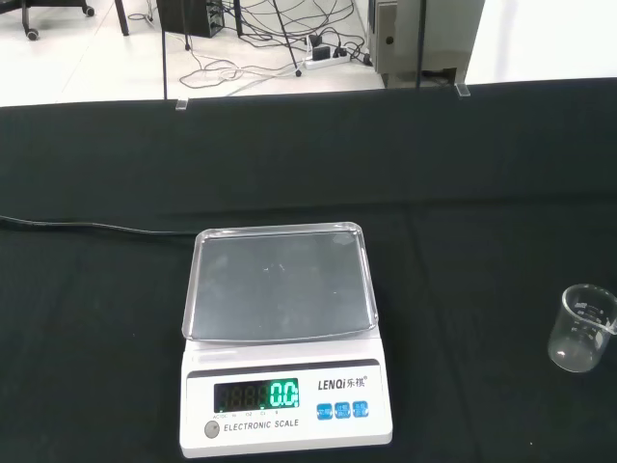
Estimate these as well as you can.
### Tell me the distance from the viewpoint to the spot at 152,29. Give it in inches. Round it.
116

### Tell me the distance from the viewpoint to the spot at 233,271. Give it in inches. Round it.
24

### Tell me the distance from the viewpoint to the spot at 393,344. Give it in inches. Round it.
25

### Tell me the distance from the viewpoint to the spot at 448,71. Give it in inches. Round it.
90

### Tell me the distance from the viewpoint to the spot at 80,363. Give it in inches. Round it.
24

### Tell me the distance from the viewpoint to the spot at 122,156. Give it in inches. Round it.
35

